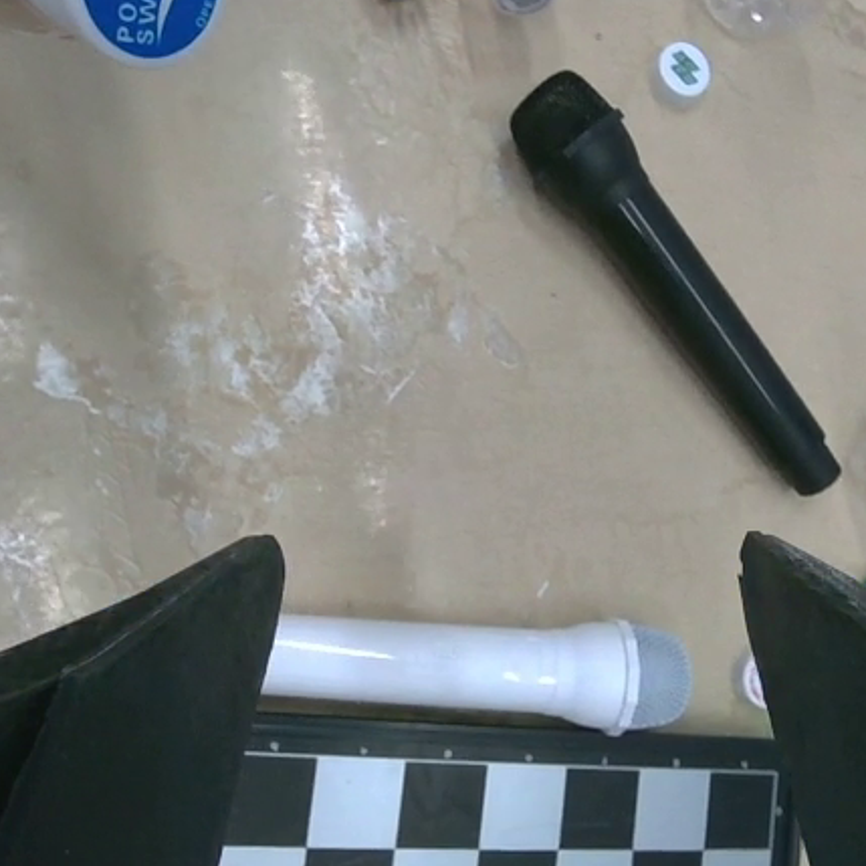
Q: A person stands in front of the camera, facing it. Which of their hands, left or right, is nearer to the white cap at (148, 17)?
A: Right.
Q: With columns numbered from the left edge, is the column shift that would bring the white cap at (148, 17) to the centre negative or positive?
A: Positive.
